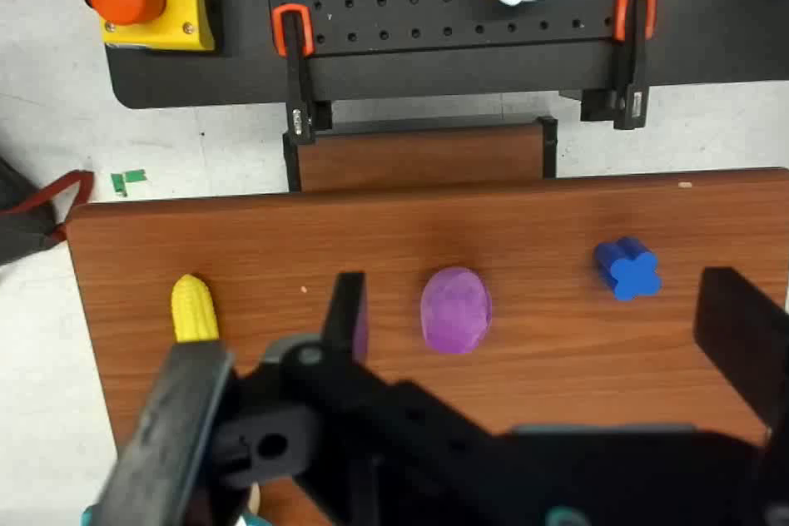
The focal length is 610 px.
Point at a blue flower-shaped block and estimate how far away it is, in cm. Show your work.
Position in the image: (627, 262)
Edge pixels: (620, 239), (636, 296)
Apparent size = sqrt((636 - 620)^2 + (296 - 239)^2) = 59 px
Actual size: about 4.6 cm
Depth = focal length * actual size / apparent size = 610 * 4.6 / 59 = 47.6 cm
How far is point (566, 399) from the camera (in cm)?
54.3
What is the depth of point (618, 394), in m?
0.54
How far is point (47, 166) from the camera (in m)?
1.20
